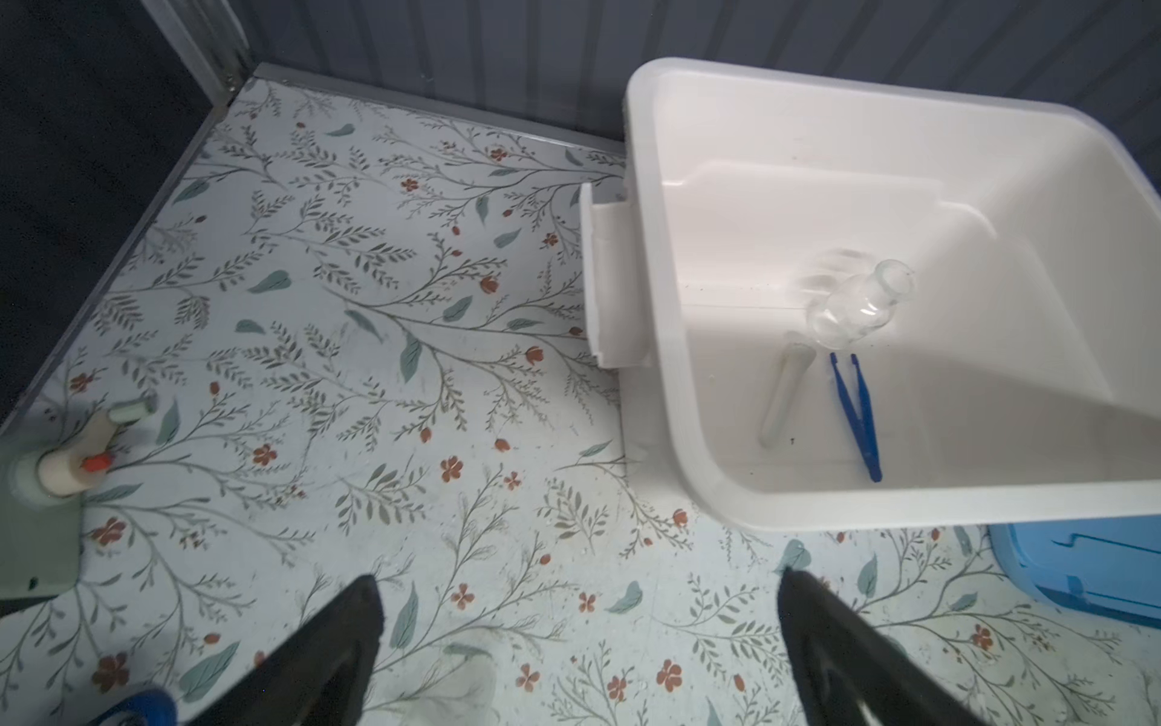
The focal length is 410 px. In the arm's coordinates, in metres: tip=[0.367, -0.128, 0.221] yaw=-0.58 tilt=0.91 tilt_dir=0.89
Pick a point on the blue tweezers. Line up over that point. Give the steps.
Blue tweezers: at (860, 427)
Going straight down, the gripper lands at: (536, 580)
Error right in the picture ≈ 0.271 m
Error up in the picture ≈ 0.107 m
Picture right, in the arm's axes = (cos(yaw), sin(yaw)) = (cos(-0.58), sin(-0.58)) = (0.836, -0.548)
Picture up, in the arm's axes = (-sin(yaw), cos(yaw)) = (0.548, 0.836)
Move = error right × picture right + error up × picture up = 0.271 × (0.836, -0.548) + 0.107 × (0.548, 0.836) = (0.285, -0.059) m
Goal = tip + move = (0.367, -0.128) + (0.285, -0.059) = (0.652, -0.187) m
Distance to move = √(0.285² + (-0.059)²) = 0.291 m
Lined up before moving (within 0.02 m)? 0.291 ≥ 0.02, so no
